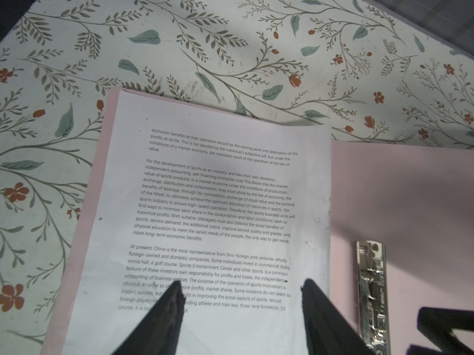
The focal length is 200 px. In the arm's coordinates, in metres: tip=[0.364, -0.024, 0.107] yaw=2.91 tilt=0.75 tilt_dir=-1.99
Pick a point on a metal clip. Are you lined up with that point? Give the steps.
Metal clip: at (371, 254)
Where the gripper would land if it went straight down: (222, 266)
Error right in the picture ≈ 0.154 m
Error up in the picture ≈ 0.006 m
Picture right, in the arm's axes = (cos(yaw), sin(yaw)) = (cos(2.91), sin(2.91)) = (-0.973, 0.230)
Picture up, in the arm's axes = (-sin(yaw), cos(yaw)) = (-0.230, -0.973)
Move = error right × picture right + error up × picture up = 0.154 × (-0.973, 0.230) + 0.006 × (-0.230, -0.973) = (-0.151, 0.030) m
Target = tip + move = (0.364, -0.024) + (-0.151, 0.030) = (0.213, 0.006) m
Length of the move = √((-0.151)² + 0.030²) = 0.154 m
Lined up (within 0.02 m)? 0.154 ≥ 0.02, so no
